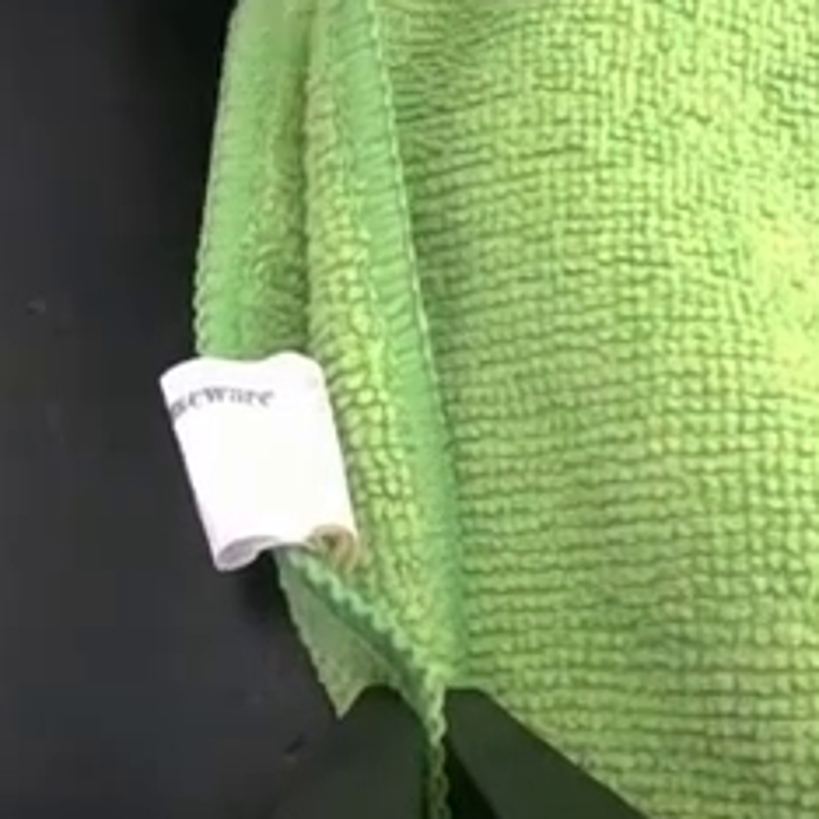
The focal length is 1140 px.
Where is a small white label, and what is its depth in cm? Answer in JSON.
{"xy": [257, 456], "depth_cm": 11.4}
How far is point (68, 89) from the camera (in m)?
0.141
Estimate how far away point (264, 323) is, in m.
0.121
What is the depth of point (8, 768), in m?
0.120
